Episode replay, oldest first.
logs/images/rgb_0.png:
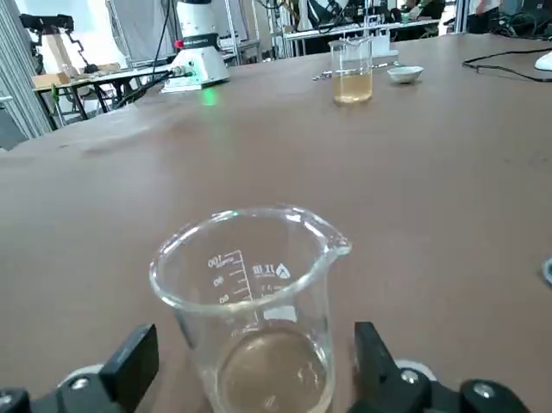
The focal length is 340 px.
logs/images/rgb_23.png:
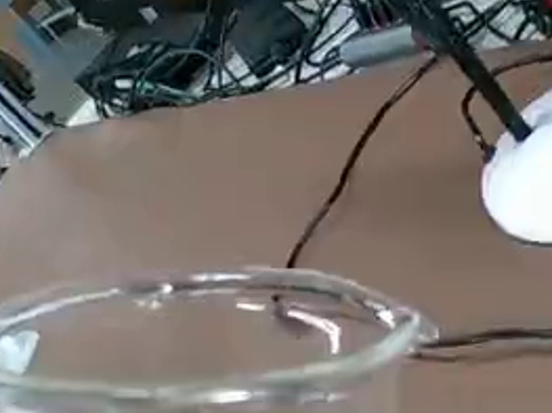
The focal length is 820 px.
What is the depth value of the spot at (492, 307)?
17.8 inches.
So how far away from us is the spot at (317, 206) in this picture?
25.6 inches, roughly.
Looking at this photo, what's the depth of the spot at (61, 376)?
I'd say 5.2 inches.
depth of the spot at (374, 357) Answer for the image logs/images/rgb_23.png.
Around 4.0 inches.
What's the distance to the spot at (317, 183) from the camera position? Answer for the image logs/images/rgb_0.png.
It's roughly 12.5 inches from the lens.
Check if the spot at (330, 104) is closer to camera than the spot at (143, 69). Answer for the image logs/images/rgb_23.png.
yes
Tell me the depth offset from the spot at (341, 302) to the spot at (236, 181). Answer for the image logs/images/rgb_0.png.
By about 6.7 inches.
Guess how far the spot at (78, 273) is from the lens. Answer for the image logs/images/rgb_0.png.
Approximately 9.4 inches.
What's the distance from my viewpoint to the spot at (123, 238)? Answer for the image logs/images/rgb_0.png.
Somewhere near 10.8 inches.
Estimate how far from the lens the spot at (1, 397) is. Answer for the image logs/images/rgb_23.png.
The camera is 4.0 inches from the spot at (1, 397).
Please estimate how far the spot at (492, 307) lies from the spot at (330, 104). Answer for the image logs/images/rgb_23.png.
roughly 14.3 inches
